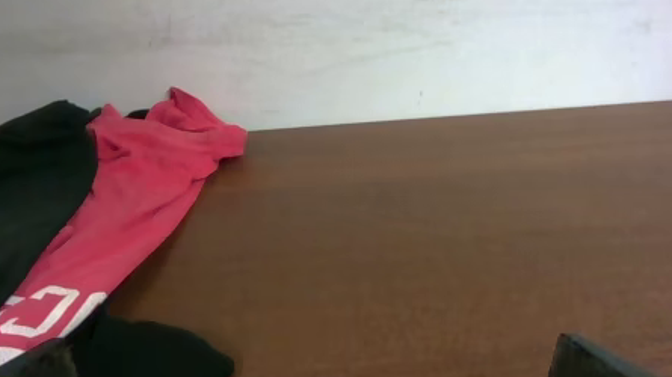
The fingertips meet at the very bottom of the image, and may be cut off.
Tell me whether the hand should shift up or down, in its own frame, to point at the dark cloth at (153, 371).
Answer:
down
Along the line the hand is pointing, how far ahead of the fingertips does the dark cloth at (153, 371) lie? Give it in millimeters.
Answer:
137 mm
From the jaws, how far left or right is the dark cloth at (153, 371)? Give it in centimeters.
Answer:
left: 9.5 cm
